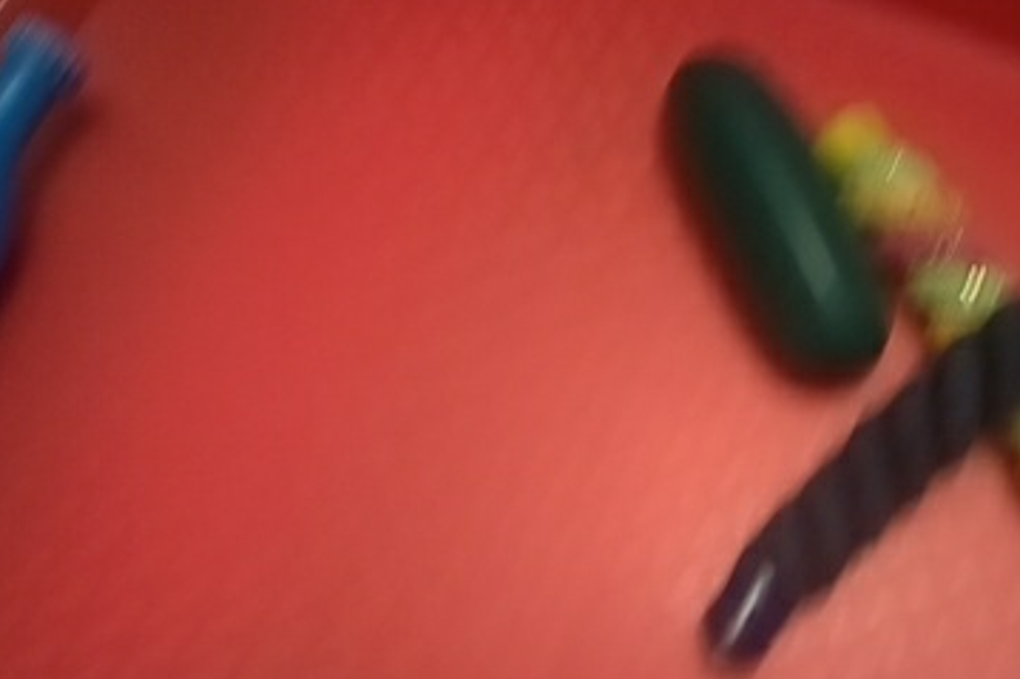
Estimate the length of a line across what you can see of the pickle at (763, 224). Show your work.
Physical size: about 2.9 cm
Opposite edges: (710, 255), (833, 185)
Size in pixels = sqrt((833 - 710)^2 + (255 - 185)^2) = 142 px
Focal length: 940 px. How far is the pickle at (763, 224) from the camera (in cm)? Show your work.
Depth = focal length * physical size / size in pixels = 940 * 2.9 / 142 = 19.2 cm
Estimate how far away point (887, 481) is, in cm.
17.2
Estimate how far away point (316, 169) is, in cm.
20.0
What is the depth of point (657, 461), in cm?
18.3
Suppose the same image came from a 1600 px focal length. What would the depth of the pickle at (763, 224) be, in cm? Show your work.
Depth = focal length * physical size / size in pixels = 1600 * 2.9 / 142 = 32.7 cm
